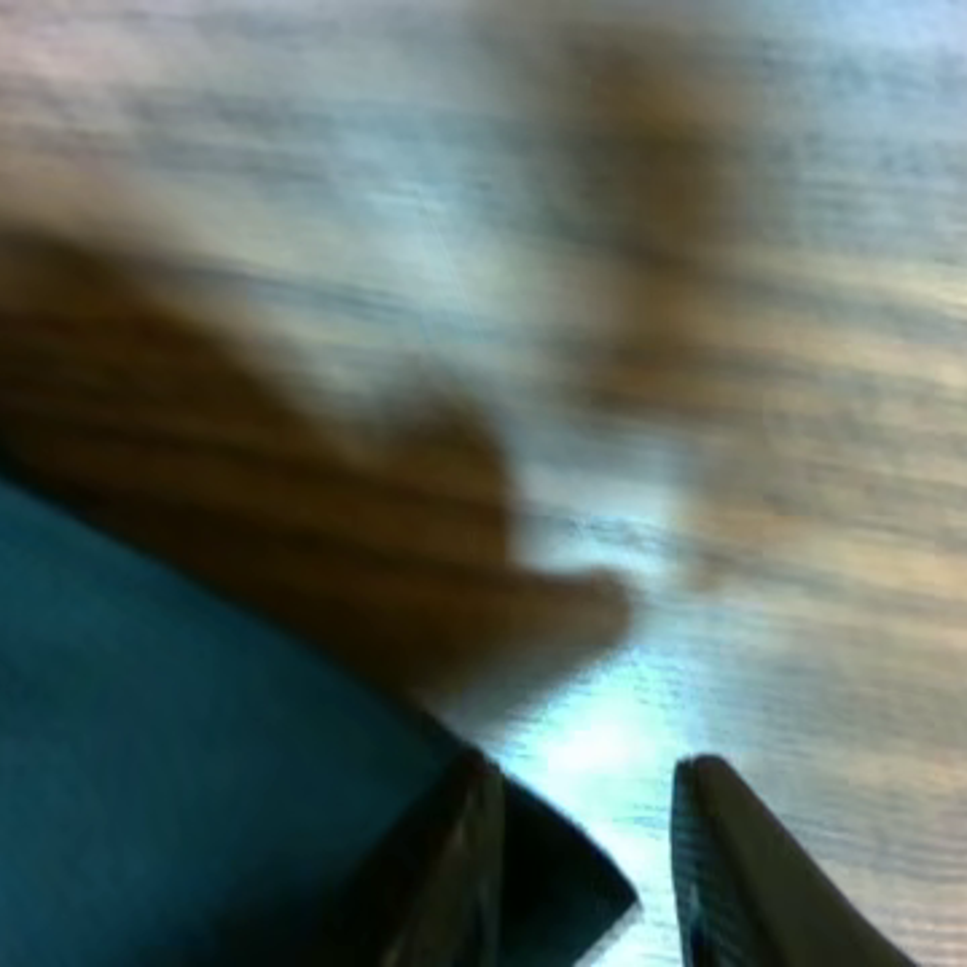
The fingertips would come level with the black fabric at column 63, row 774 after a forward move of 1.3 cm.
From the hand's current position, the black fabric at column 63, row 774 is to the left.
